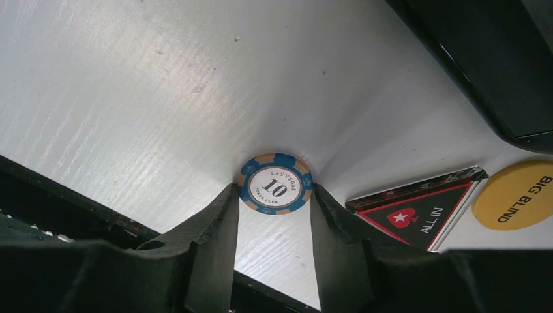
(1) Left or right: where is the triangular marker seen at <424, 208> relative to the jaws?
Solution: right
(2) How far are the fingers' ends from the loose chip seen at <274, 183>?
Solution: 0.3 inches
